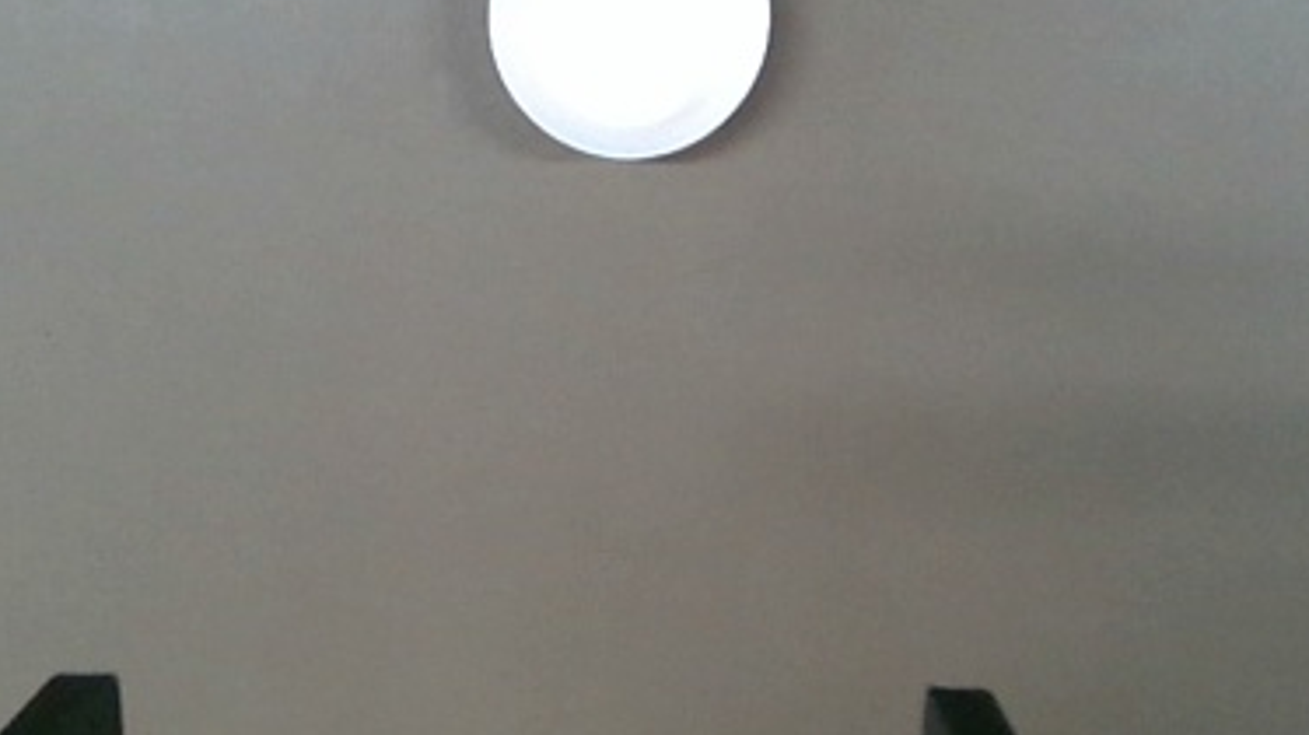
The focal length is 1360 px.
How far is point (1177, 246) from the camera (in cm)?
62.8
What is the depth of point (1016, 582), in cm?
65.1
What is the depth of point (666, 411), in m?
0.645
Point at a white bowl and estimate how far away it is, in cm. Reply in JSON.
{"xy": [631, 19], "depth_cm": 61.8}
